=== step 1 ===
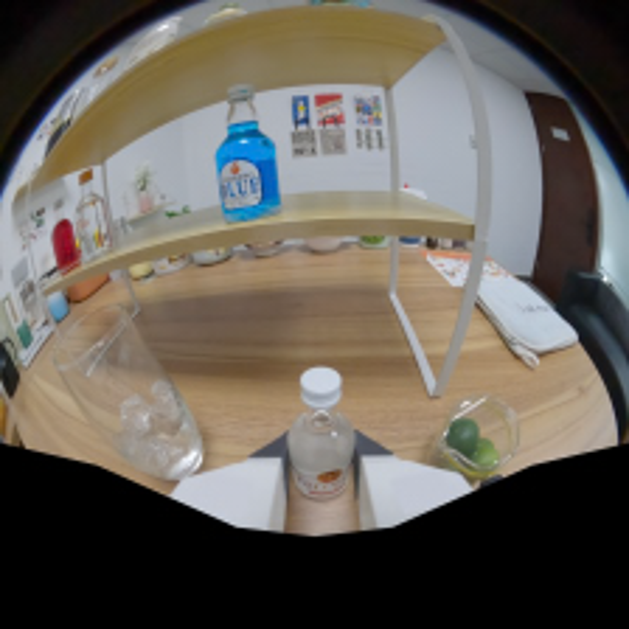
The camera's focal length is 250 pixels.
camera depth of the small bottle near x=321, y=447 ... 10 centimeters
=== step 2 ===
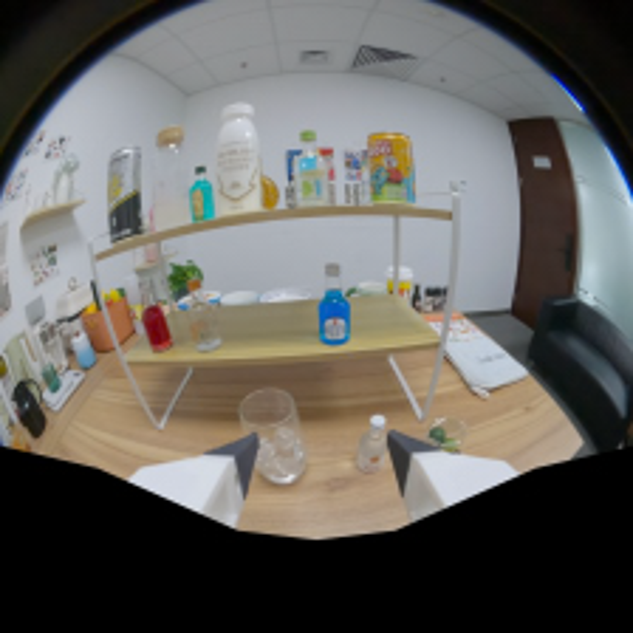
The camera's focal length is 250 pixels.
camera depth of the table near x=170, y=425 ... 37 centimeters
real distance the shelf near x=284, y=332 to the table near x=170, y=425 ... 29 centimeters
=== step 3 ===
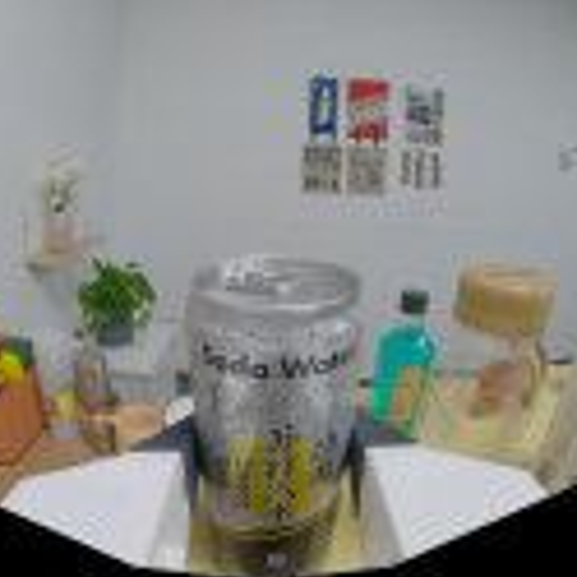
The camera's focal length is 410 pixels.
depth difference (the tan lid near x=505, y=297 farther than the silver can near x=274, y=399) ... 2 centimeters
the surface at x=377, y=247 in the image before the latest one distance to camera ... 206 centimeters
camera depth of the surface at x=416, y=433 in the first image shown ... 17 centimeters
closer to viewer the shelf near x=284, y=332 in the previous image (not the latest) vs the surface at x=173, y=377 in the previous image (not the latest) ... the shelf near x=284, y=332 in the previous image (not the latest)
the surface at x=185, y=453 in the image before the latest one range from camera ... 32 centimeters
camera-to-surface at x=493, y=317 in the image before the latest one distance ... 234 centimeters
